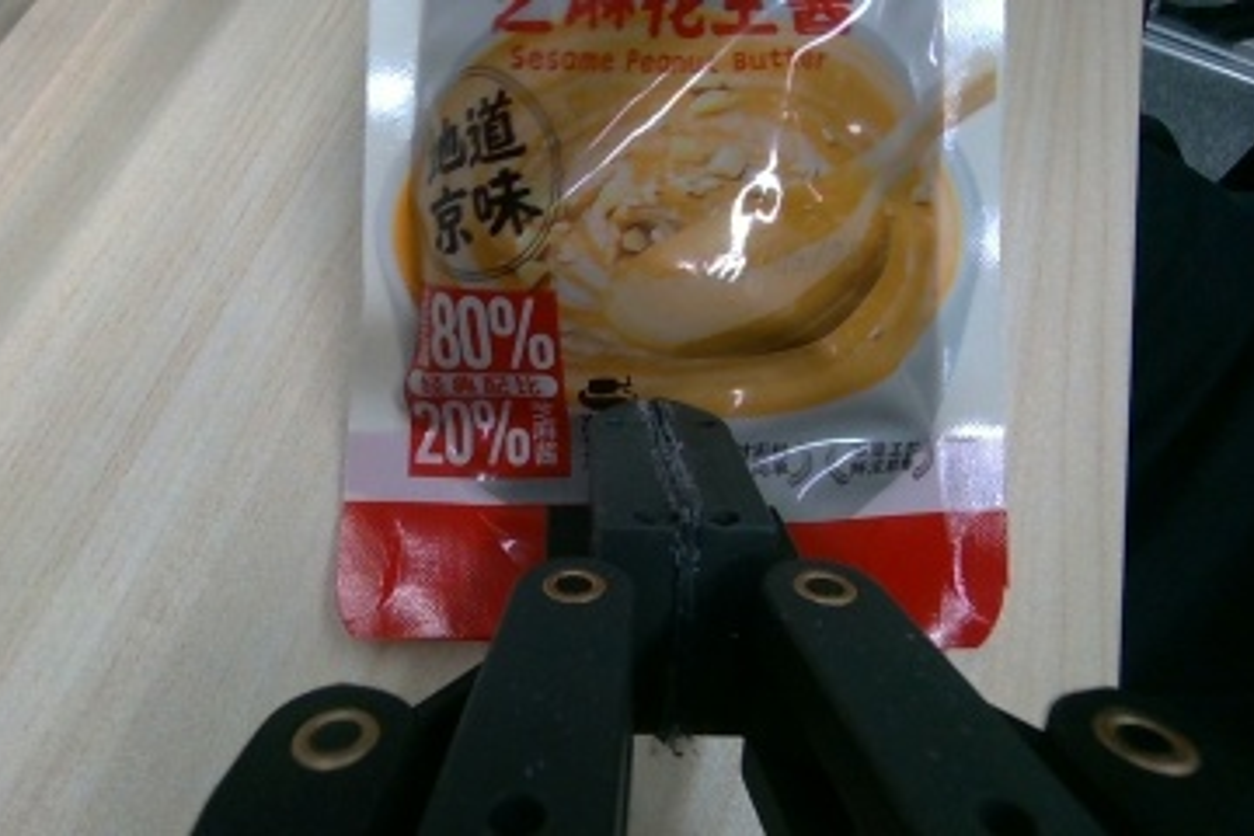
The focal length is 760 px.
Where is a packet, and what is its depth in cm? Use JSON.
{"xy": [684, 182], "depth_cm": 11.1}
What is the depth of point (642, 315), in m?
0.106
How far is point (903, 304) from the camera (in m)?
0.113
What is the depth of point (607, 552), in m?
0.074
